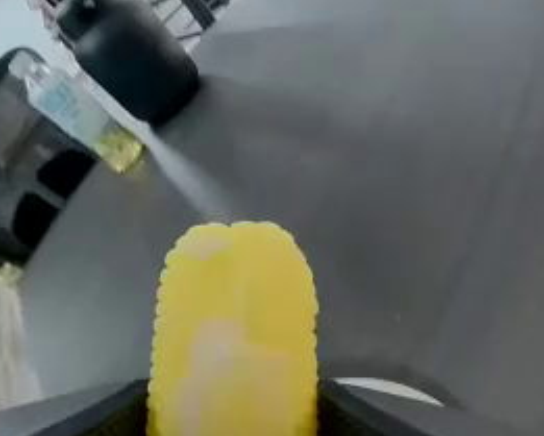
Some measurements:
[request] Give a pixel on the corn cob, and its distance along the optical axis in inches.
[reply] (234, 430), 2.7 inches
